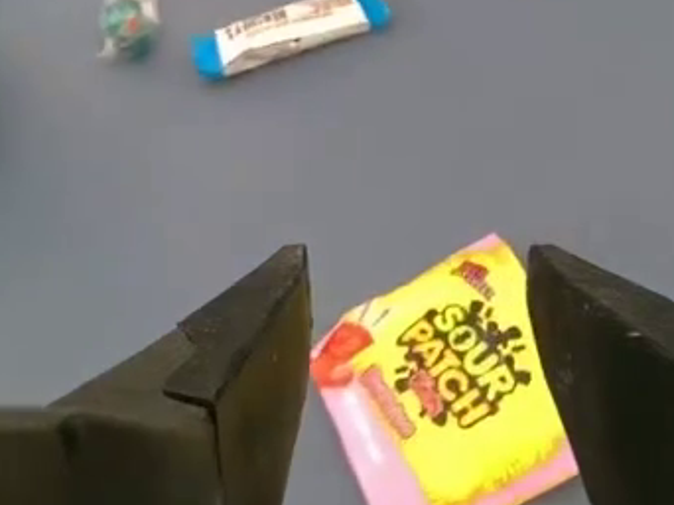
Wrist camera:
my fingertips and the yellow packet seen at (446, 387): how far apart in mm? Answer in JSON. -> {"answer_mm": 98}
